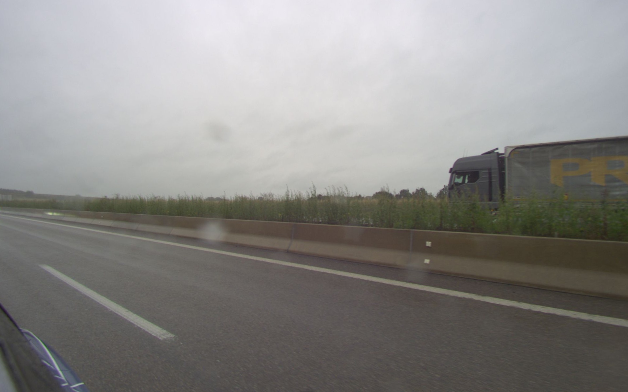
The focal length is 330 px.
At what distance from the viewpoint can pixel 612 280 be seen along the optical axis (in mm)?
4835

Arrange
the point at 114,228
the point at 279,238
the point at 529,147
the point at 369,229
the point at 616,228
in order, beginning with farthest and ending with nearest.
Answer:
the point at 114,228, the point at 529,147, the point at 279,238, the point at 369,229, the point at 616,228

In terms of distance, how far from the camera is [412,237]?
6.90m

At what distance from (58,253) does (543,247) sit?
1198 cm

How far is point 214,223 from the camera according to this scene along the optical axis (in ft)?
38.8

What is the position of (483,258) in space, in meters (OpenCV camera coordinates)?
(3.19, 1.13, 5.98)

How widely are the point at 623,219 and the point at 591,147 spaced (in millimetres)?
10595

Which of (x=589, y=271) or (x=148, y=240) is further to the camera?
(x=148, y=240)

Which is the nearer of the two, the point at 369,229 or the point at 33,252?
the point at 369,229

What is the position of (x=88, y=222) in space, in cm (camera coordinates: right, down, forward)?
(-1441, 174, 2127)

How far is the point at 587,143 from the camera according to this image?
13655 mm

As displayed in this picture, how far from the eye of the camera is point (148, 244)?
1171 cm

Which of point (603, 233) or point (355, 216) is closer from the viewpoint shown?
point (603, 233)

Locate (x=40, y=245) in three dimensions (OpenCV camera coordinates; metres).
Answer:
(-9.46, 1.74, 11.47)

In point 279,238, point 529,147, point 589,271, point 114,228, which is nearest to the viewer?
point 589,271

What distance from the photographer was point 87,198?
25.6m

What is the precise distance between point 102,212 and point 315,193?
18215 mm

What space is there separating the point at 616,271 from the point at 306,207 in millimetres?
6846

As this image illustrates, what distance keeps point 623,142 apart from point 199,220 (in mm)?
16924

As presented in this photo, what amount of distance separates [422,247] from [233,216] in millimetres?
7511

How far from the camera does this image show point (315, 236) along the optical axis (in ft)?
28.7

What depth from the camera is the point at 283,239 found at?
31.3 feet

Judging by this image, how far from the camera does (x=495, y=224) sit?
701cm
